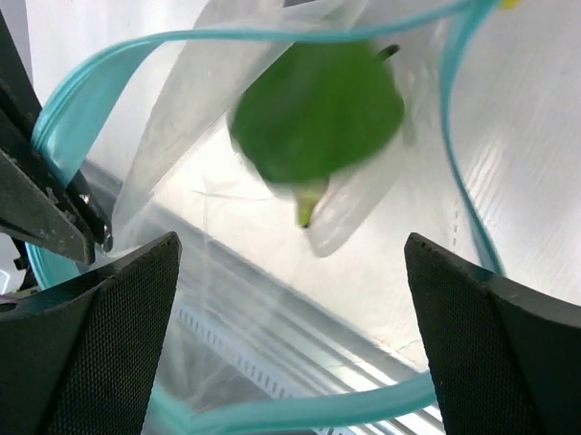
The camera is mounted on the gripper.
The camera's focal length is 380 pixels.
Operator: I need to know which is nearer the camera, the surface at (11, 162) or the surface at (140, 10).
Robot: The surface at (11, 162).
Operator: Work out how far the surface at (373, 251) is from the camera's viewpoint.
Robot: ~32.6 centimeters.
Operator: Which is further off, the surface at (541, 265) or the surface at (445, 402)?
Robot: The surface at (541, 265).
